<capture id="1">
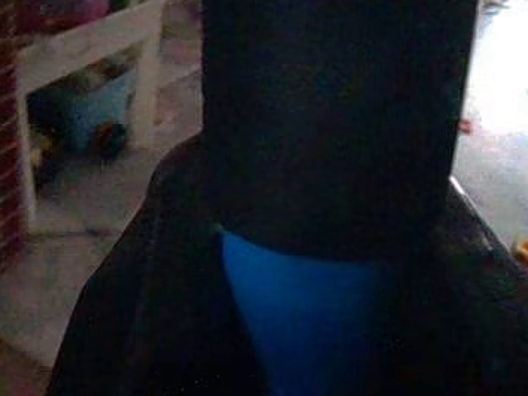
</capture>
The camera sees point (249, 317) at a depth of 6.4 cm.
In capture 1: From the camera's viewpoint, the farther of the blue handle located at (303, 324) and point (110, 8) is point (110, 8).
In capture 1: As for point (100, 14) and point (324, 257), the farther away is point (100, 14).
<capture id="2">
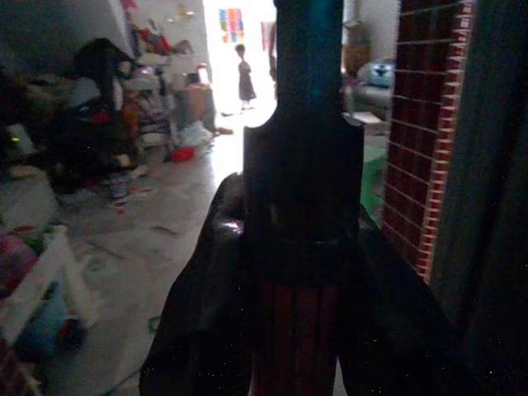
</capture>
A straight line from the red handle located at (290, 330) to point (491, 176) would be 65.0 cm long.
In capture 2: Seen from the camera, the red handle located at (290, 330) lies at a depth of 6.8 cm.
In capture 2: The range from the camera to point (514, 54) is 51.0 cm.
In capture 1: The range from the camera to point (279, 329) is 6.4 cm.
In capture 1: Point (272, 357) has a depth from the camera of 6.6 cm.
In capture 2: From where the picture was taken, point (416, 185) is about 63.0 cm away.
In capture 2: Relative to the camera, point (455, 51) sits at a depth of 51.5 cm.
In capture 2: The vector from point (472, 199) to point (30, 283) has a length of 102.6 cm.
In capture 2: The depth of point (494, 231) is 60.8 cm.
